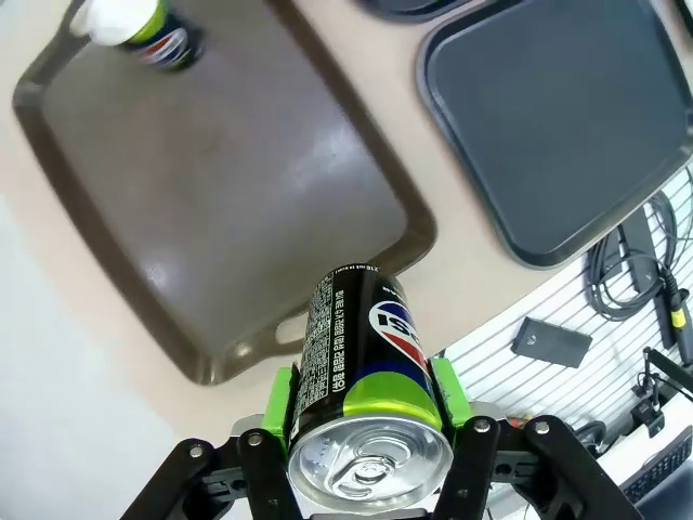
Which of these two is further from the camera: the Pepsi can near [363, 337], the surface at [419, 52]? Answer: the surface at [419, 52]
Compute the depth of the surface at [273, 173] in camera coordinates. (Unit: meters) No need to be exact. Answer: 0.34 m
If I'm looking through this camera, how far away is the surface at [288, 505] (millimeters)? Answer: 77 mm
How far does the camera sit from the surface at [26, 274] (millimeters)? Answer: 351 mm
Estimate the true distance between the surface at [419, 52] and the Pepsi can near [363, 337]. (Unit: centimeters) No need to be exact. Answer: 28 cm
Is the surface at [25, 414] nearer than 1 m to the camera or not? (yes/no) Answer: yes
